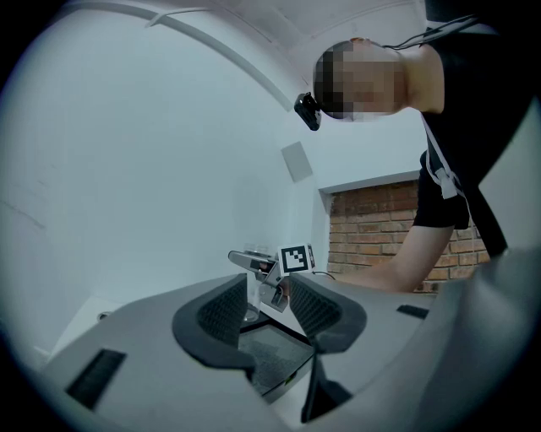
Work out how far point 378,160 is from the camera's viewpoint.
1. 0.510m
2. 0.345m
1

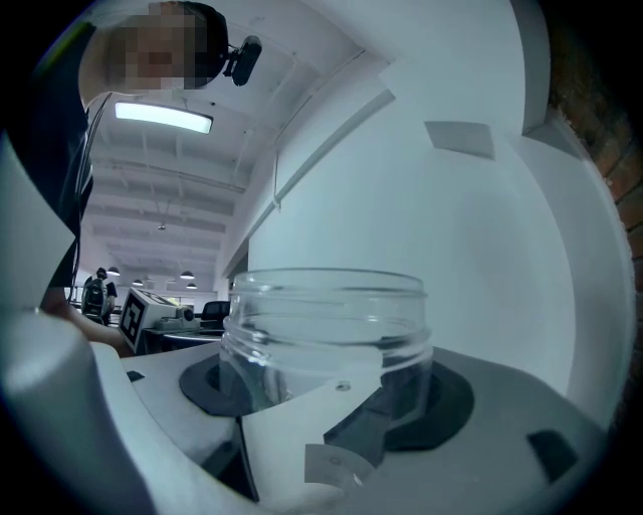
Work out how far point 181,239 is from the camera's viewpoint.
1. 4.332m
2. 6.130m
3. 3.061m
1

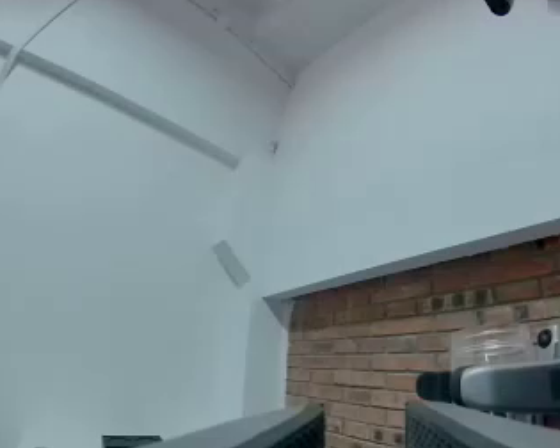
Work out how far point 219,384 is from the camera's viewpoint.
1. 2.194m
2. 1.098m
2

